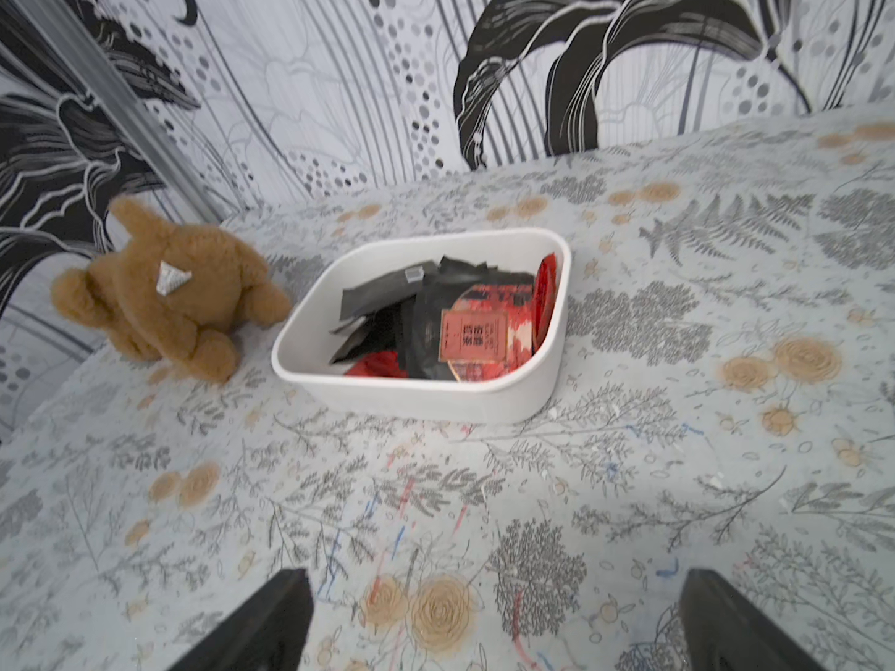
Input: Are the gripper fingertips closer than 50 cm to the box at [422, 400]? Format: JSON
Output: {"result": true}
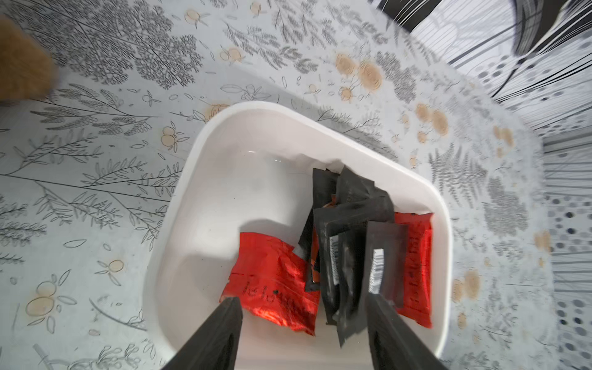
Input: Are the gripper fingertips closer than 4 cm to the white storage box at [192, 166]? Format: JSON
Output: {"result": false}
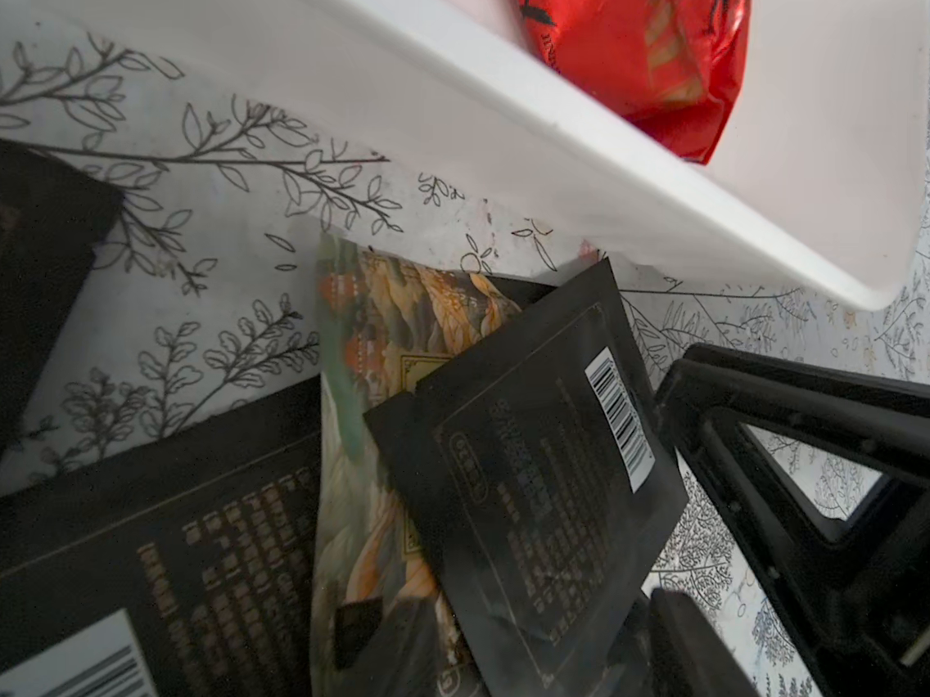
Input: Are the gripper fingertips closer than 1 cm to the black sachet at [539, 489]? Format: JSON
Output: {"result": false}
